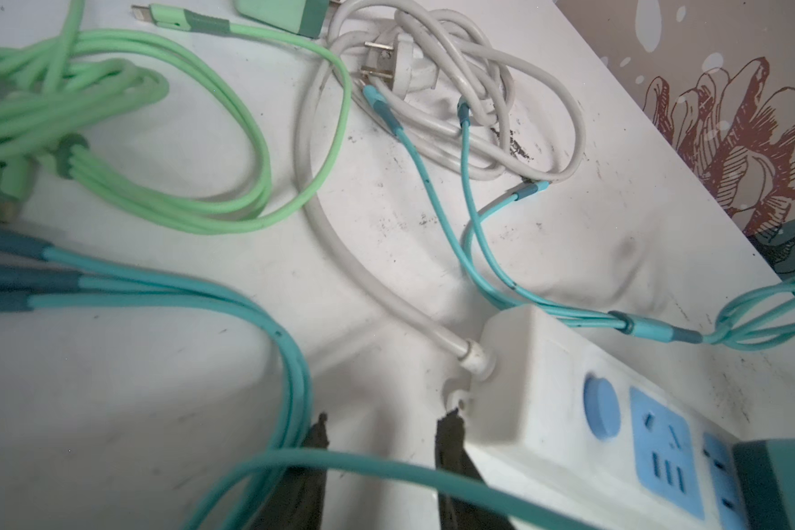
- Seen from the reverse side of a transparent slide of this photo, which side of the teal charger plug at (x=300, y=19) is the power strip at (x=564, y=413) on: right or left?
- left
- Moving the power strip at (x=564, y=413) which way, left or right, would make it less off-centre in the picture?
- left
- Does the teal charger plug at (x=300, y=19) miss out on being the more distant of it and the power strip at (x=564, y=413) from the lens?
- no
- Cropping in from just one edge, from which edge, bottom or top, would the teal charger plug at (x=300, y=19) survive longer than the power strip at (x=564, y=413)?
- bottom
